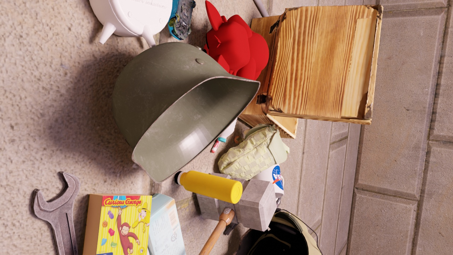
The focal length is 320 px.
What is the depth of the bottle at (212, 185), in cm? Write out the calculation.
Endpoints: (174, 176), (241, 194)
Physical size: about 14.0 cm
Size in the image = sqrt((241 - 174)^2 + (194 - 176)^2) = 69 px
Distance from the camera = focal length * physical size / size in the image = 320 * 14.0 / 69 = 64.9 cm
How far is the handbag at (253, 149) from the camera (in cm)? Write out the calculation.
Endpoints: (220, 172), (281, 137)
Physical size: about 18.0 cm
Size in the image = sqrt((281 - 220)^2 + (172 - 137)^2) = 70 px
Distance from the camera = focal length * physical size / size in the image = 320 * 18.0 / 70 = 82.3 cm
